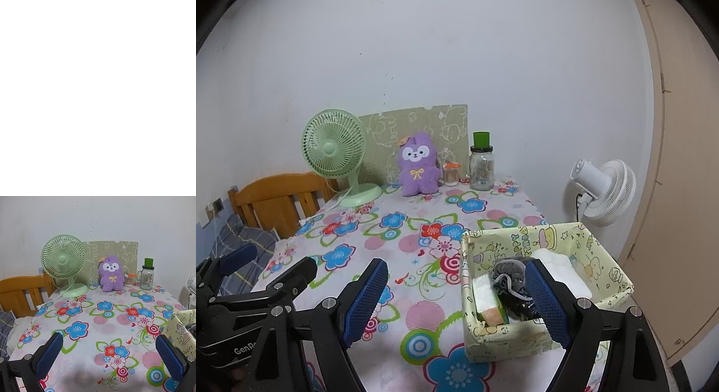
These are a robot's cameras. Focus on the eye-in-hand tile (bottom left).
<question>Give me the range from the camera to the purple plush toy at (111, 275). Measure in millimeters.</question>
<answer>About 603 mm.</answer>
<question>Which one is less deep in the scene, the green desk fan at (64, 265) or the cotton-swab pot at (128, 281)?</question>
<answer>The green desk fan.</answer>
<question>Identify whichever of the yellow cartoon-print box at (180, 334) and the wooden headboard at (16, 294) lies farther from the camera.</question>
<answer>The wooden headboard.</answer>
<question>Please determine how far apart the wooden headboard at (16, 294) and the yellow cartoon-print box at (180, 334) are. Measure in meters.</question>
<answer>About 1.008 m.</answer>
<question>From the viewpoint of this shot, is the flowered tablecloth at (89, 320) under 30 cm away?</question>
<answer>No.</answer>
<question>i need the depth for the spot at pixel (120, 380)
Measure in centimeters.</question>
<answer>About 18.8 cm.</answer>
